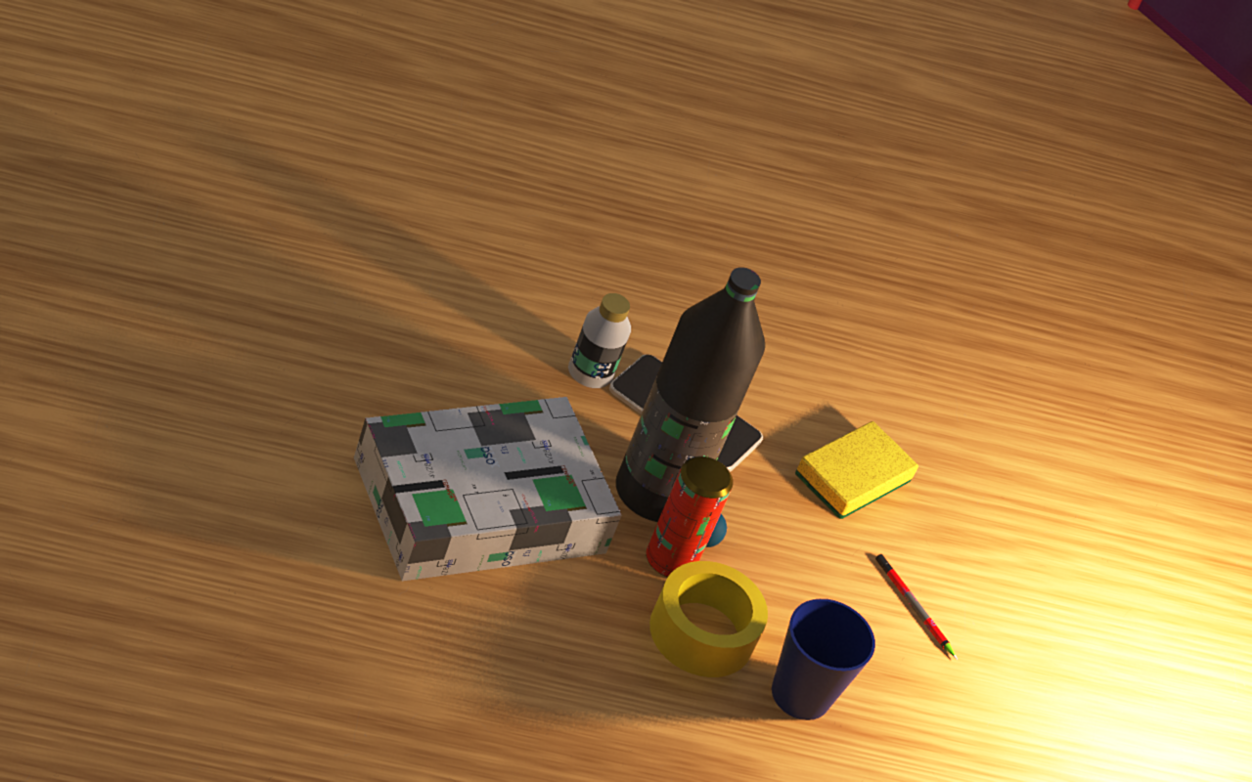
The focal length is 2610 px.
Prompt: Tell me how far into the scene the box near (485, 487) sits, measured from the camera. Round it.
Response: 2.5 m

Prompt: Tell me how far into the scene the sponge near (856, 469) sits, measured from the camera. Round it.
Response: 2.7 m

Prompt: Tell me how far into the scene the surface at (587, 339) sits, measured from the camera. Round it.
Response: 2.7 m

Prompt: Tell me how far into the scene the bottle near (601, 342) sits, measured from the camera. Round it.
Response: 2.7 m

Prompt: Tell me how far into the scene the cup near (821, 657) sits, measured from the camera. Round it.
Response: 2.5 m

Prompt: Tell me how far into the scene the surface at (618, 198) sits, measured from the camera. Round it.
Response: 3.0 m

Prompt: Depth of the surface at (792, 721) from the viewer? Round it.
Response: 2.5 m

Prompt: Find the distance between the surface at (504, 458) and the camera. Round it.
Response: 2.6 m

